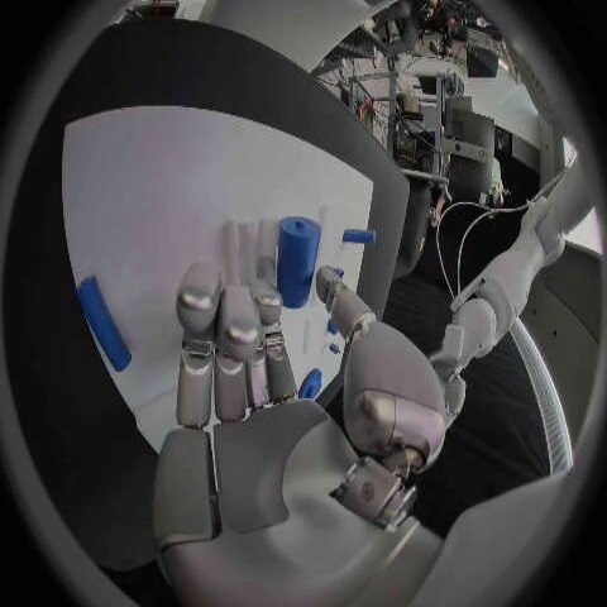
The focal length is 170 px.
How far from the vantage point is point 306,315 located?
23.0 centimetres

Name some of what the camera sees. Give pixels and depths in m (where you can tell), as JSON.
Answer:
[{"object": "long blue rod", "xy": [101, 323]}, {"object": "cylinder", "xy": [299, 259], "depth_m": 0.131}]

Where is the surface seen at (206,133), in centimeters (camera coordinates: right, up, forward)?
(-6.3, 9.2, 8.3)

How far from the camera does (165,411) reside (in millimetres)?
118

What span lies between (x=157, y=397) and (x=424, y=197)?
159.2 cm

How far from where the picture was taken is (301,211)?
16.6 centimetres

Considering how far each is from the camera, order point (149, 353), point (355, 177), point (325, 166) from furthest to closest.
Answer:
point (355, 177), point (325, 166), point (149, 353)

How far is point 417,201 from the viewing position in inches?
41.00

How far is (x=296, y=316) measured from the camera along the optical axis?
0.215m

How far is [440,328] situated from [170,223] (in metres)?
2.272

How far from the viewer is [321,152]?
159 mm

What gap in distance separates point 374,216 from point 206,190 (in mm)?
326

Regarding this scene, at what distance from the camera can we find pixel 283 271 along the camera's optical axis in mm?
140

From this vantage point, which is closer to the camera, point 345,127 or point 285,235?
point 285,235

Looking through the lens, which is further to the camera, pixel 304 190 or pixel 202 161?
pixel 304 190

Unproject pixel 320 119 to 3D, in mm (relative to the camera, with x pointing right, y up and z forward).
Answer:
(24, 162, 145)

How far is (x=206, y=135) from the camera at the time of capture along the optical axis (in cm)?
8.3

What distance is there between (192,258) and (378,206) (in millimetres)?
357
